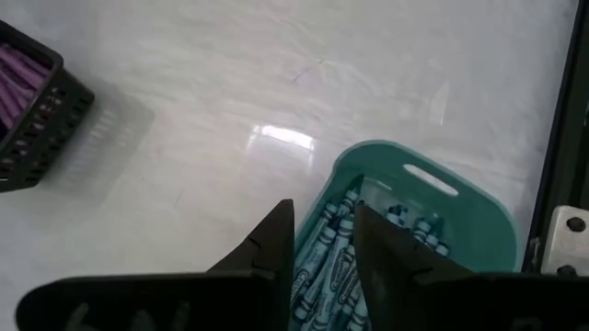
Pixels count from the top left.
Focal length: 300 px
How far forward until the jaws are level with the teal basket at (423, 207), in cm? 8.2cm
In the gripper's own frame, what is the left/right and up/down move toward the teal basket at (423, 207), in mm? 74mm to the right and 40mm down
